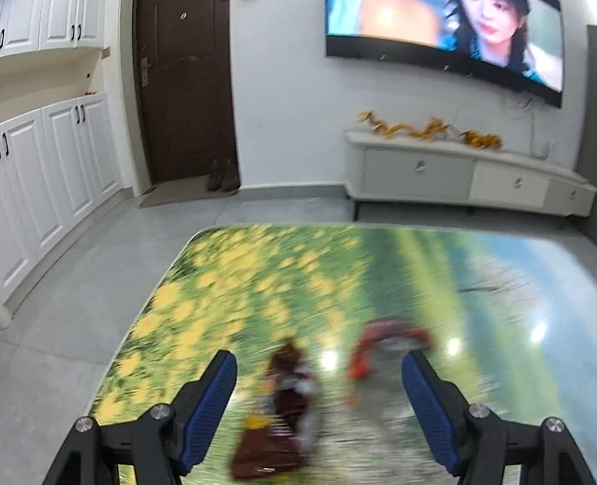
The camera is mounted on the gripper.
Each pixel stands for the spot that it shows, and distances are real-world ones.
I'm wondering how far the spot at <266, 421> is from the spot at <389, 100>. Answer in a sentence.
Measured point to point, the spot at <389, 100> and the spot at <266, 421> are 1.571 m apart.
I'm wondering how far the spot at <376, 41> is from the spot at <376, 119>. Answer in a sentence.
Measured point to point, the spot at <376, 119> and the spot at <376, 41> are 0.430 m apart.
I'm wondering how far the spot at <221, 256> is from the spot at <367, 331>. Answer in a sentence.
Measured point to point, the spot at <367, 331> and the spot at <221, 256> are 0.210 m apart.
